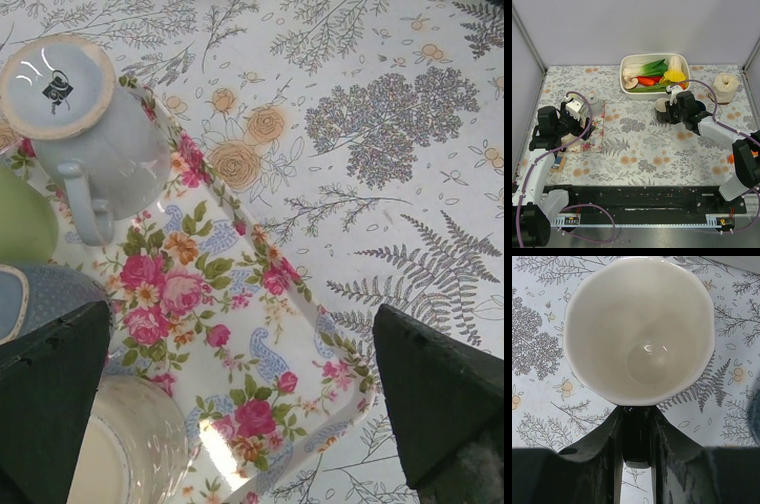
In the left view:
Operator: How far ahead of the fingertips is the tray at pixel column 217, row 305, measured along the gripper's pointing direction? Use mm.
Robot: approximately 89mm
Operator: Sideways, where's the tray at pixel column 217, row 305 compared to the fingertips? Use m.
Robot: left: 0.016m
